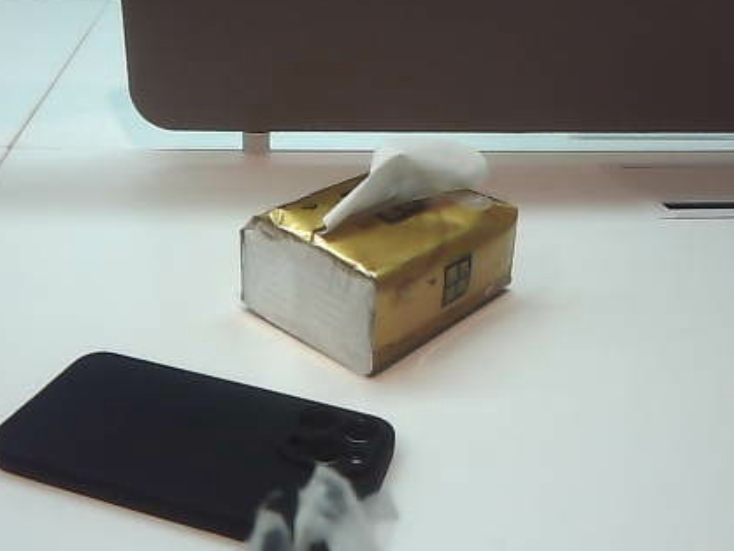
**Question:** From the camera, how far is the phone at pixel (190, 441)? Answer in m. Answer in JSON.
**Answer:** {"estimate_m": 0.345}

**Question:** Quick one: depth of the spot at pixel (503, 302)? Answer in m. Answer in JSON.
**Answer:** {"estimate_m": 0.486}

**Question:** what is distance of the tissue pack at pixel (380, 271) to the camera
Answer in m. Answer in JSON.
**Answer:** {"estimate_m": 0.389}

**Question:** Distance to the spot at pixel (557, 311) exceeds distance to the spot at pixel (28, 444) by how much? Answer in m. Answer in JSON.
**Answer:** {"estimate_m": 0.141}

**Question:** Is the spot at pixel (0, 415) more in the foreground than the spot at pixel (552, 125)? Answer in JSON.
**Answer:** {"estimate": true}

